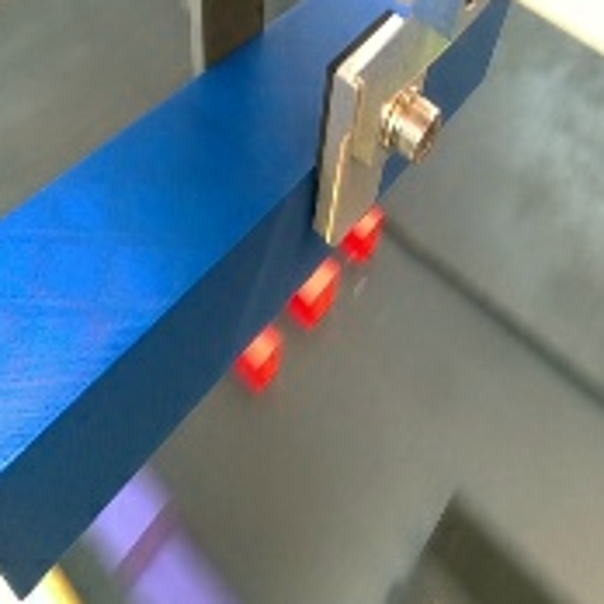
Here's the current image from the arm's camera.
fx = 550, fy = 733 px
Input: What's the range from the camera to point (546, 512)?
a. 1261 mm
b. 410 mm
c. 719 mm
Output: b
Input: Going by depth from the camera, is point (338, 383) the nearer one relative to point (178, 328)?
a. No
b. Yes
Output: a
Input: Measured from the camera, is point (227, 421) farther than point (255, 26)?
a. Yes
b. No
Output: a
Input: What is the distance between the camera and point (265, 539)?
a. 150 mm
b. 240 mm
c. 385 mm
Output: c
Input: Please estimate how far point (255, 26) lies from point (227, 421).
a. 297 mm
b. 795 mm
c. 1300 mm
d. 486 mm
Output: a
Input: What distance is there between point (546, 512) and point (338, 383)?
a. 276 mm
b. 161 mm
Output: b
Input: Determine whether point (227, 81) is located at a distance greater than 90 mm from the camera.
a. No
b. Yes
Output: b
